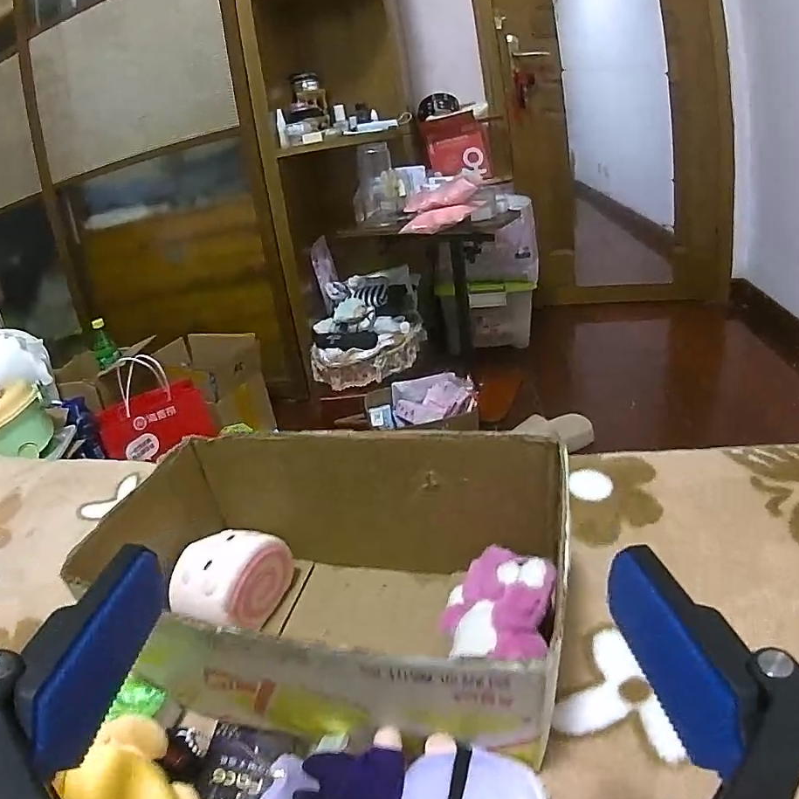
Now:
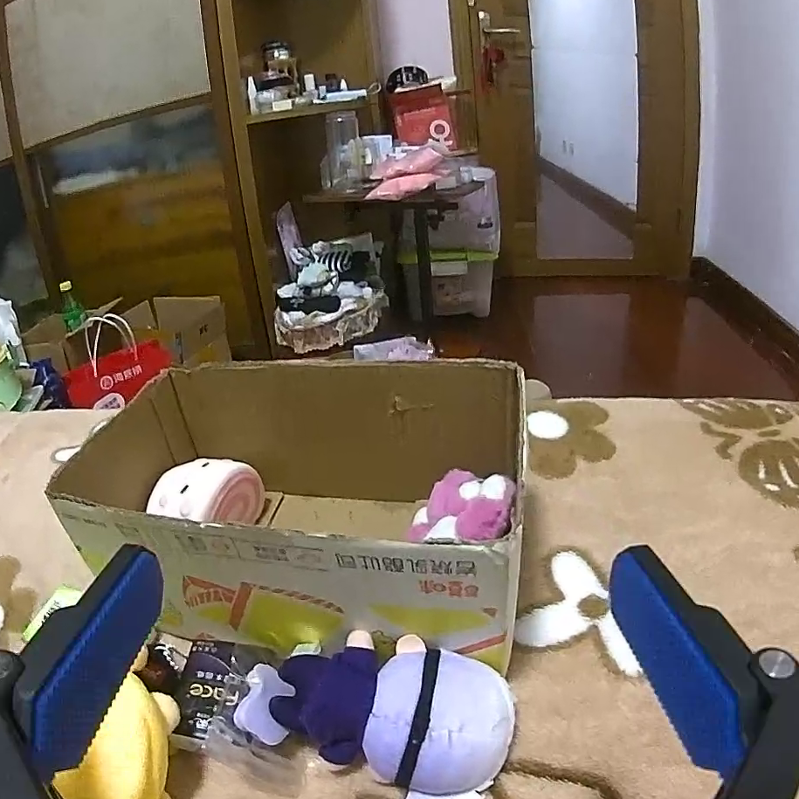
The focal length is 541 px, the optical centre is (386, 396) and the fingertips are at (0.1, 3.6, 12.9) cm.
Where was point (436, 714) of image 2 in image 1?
out of view
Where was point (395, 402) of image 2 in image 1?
[429, 476]
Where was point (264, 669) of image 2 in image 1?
[288, 761]
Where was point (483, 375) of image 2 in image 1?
[522, 449]
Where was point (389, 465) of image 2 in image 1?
[424, 539]
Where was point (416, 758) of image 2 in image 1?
out of view
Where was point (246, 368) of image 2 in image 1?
[272, 438]
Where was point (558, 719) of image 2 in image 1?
out of view
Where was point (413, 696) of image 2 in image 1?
[441, 797]
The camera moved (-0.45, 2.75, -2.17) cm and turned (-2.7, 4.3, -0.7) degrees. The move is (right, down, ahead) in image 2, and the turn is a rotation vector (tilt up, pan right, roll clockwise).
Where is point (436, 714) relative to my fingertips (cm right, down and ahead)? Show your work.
Same point in image 1: out of view, so can't triangulate
Depth ≈ 19.0 cm
Right of the camera ≈ 2.0 cm
Down from the camera ≈ 12.8 cm
Offset = (right, down, depth) − fingertips = (2.0, 12.8, 19.0) − (0.1, 3.6, 12.9) = (1.9, 9.2, 6.1) cm
Would closing now pinch that exact spot? no
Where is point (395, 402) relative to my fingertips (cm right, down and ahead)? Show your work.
Same point in image 1: (429, 476)
Lens distortion: small
Corrected for the turn = (429, 476) rotated by (2.7, -4.3, 0.7) degrees = (387, 450)
Shift in y = 450 − 402 = 48 px
Pixels from centre = 450 − 396 = 54 px
Depth = (focal length × move down − pixels from centre × move ahead) / shift = (541 × 2.75 − 54 × (-2.17)) / 48 = (1487.75 − (-117.18)) / 48 = 1604.93 / 48 = 33.4 cm
Right of the camera = (x − centre x) × depth / focal length = (395 − 386) × 33.4 / 541 = 0.6 cm
Down from the camera = (y − centre y) × depth / focal length = (402 − 396) × 33.4 / 541 = 0.4 cm
Offset = (right, down, depth) − fingertips = (0.6, 0.4, 33.4) − (0.1, 3.6, 12.9) = (0.5, -3.2, 20.5) cm
Would closing now pinch that exact spot? no
